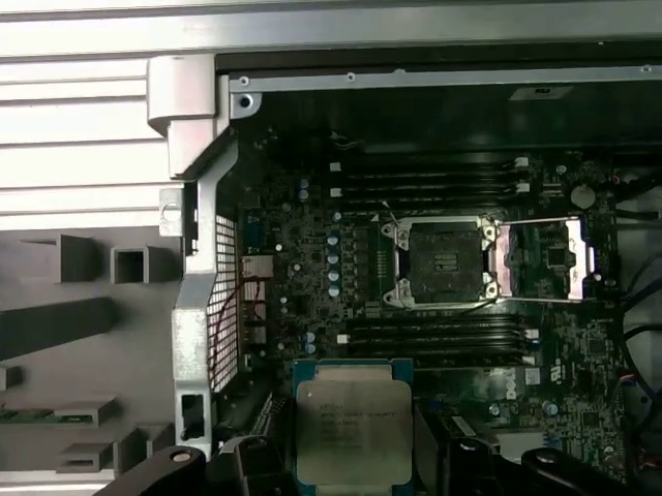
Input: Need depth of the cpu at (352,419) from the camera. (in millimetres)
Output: 150 millimetres
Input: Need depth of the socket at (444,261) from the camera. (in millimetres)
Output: 336 millimetres
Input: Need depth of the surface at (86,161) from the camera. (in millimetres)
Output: 361 millimetres
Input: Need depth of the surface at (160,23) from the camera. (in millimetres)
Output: 364 millimetres
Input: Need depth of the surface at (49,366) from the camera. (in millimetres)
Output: 351 millimetres
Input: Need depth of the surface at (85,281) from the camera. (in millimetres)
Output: 344 millimetres
